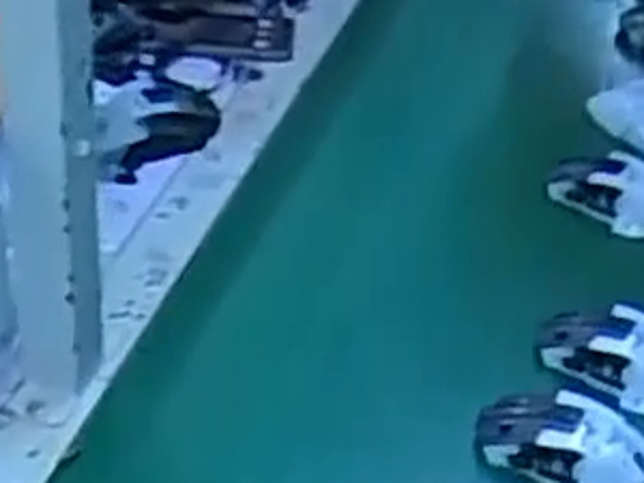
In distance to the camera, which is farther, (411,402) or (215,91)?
(215,91)

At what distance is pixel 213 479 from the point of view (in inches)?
33.83

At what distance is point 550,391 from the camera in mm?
838

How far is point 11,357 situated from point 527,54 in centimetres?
57.2

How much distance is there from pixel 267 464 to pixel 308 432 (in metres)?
0.040

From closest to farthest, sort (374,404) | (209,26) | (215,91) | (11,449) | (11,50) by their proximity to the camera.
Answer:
(11,50)
(11,449)
(374,404)
(215,91)
(209,26)

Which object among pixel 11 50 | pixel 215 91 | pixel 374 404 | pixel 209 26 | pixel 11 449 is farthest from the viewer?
pixel 209 26

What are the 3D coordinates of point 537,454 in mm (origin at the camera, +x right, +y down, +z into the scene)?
(126, 124, 798)

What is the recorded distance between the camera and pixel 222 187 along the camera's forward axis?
1070mm

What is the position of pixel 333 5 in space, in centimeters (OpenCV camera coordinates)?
(1.1, -22.5, 131.1)

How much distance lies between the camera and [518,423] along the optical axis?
0.818m

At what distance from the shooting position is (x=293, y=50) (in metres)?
1.252

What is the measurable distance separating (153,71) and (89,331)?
1.070 ft

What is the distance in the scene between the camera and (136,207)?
3.439ft

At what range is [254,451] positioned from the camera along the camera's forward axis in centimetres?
88.5

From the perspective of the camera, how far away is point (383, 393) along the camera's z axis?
962 mm

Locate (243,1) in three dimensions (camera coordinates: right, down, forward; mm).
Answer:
(-74, -228, 1307)

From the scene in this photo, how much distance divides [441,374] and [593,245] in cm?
15.2

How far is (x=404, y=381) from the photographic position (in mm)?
975

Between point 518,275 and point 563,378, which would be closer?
point 563,378

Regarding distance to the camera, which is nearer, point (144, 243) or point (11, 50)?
point (11, 50)

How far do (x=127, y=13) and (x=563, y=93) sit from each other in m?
0.407

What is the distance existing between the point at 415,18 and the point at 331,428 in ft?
1.401
